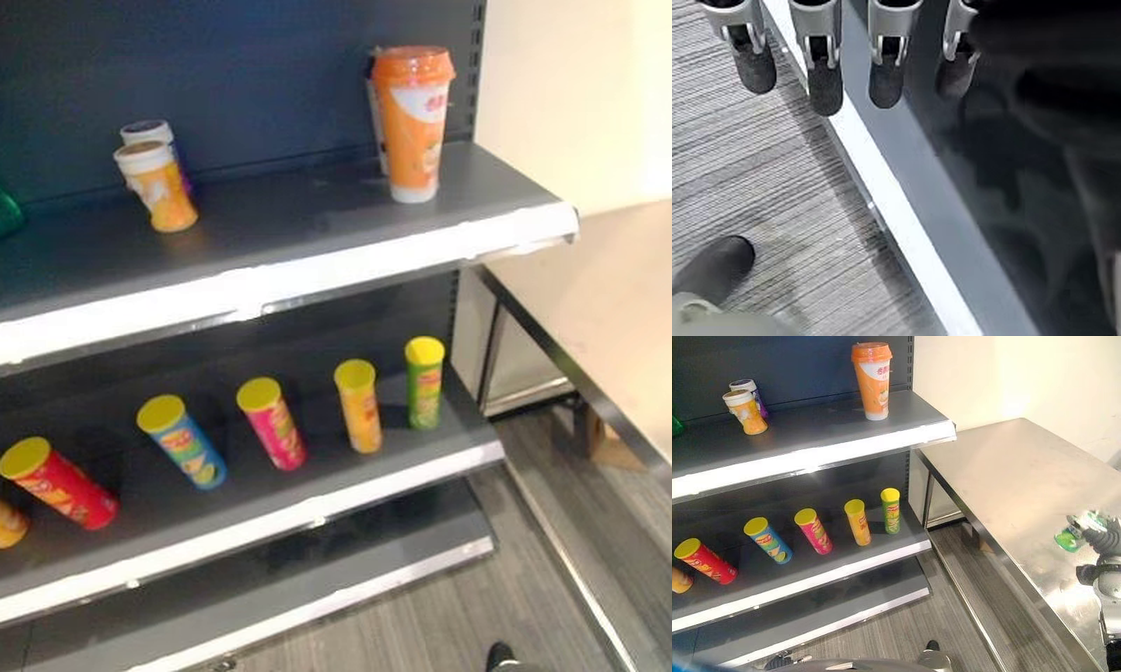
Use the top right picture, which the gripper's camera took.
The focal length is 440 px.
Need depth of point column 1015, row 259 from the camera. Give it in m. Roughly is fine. 0.49 m
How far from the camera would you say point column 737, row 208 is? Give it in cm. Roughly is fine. 54 cm
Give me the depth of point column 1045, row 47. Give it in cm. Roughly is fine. 6 cm
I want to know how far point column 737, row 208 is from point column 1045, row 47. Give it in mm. 528 mm
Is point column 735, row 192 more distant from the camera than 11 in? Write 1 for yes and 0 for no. 1
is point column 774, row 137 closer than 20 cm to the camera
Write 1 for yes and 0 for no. 0
